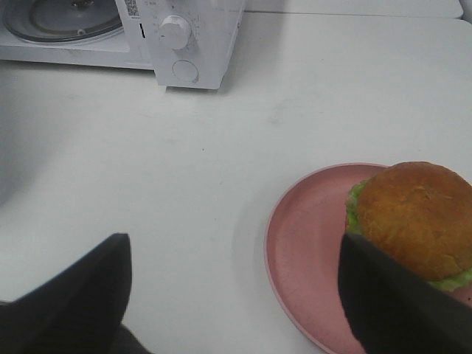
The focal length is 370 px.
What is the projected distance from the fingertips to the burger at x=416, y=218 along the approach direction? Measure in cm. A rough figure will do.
About 13 cm.

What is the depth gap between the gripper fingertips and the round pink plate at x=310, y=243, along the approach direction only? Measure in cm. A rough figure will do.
About 22 cm.

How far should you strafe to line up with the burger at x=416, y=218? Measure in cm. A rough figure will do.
13 cm to the right.

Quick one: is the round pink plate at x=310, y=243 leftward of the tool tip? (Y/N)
N.

